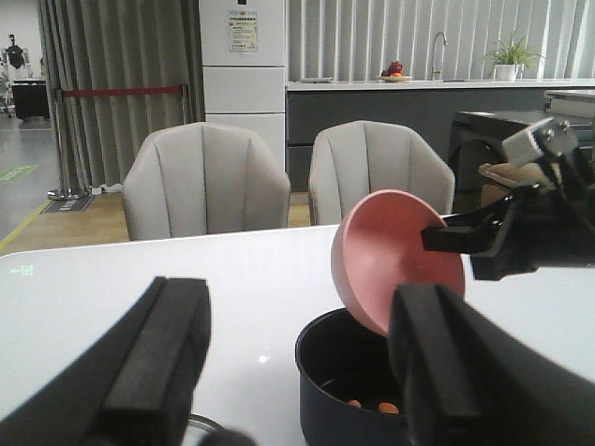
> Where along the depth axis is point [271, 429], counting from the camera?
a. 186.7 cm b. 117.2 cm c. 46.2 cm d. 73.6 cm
c. 46.2 cm
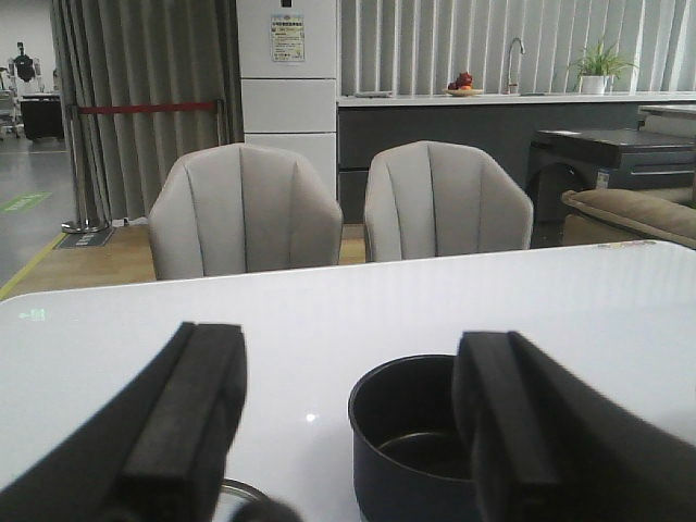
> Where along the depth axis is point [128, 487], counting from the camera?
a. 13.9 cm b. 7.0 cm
b. 7.0 cm
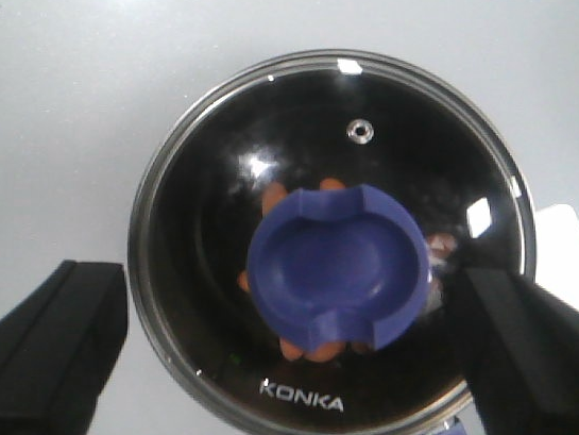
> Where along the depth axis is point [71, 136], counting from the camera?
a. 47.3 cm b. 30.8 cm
b. 30.8 cm
